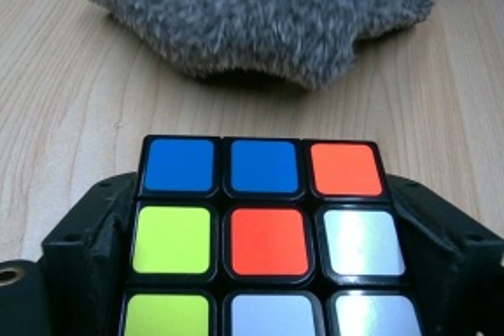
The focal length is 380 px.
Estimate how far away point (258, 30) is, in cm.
14.6
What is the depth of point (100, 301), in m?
0.07
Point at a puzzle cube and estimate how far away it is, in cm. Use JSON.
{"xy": [268, 263], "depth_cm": 8.0}
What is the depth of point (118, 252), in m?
0.08
